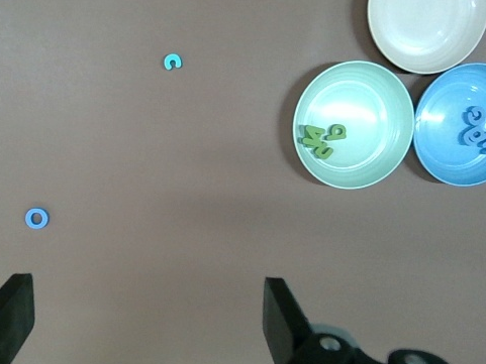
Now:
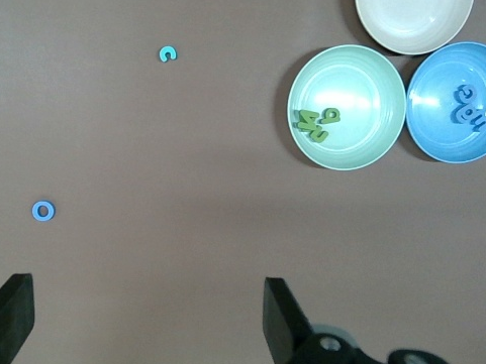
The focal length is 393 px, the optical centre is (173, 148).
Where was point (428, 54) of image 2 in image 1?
[439, 74]
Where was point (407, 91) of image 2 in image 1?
[416, 110]
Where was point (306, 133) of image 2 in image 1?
[311, 149]
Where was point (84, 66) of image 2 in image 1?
[85, 70]
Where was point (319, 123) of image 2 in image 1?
[325, 139]
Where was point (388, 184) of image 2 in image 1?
[391, 203]
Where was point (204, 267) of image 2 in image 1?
[200, 282]
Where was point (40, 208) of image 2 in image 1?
[34, 215]
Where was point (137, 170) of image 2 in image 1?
[136, 180]
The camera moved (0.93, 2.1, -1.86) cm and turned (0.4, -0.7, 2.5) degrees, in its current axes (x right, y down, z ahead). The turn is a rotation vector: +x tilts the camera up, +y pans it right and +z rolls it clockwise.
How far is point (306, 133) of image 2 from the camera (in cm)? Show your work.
In image 1: (311, 149)
Lens distortion: small
Without the rotation = (311, 149) rotated by (-0.4, 0.7, -2.5) degrees = (316, 146)
Shift in y = 146 - 133 = 13 px
Pixels from centre = 146 - 148 = -2 px
Depth = (focal length · move down - pixels from centre · move ahead) / shift = (393 · 2.1 - (-2) · (-1.86)) / 13 = (825.3 - 3.72) / 13 = 821.58 / 13 = 63.2 cm
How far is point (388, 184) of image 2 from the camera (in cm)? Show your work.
In image 1: (391, 203)
Lens distortion: small
Without the rotation = (391, 203) rotated by (-0.4, 0.7, -2.5) degrees = (400, 196)
Shift in x = 400 - 388 = 12 px
Pixels from centre = 400 - 173 = 227 px
Depth = (focal length · move right - pixels from centre · move ahead) / shift = (393 · 0.93 - 227 · (-1.86)) / 12 = (365.49 - (-422.22)) / 12 = 787.71 / 12 = 65.6 cm
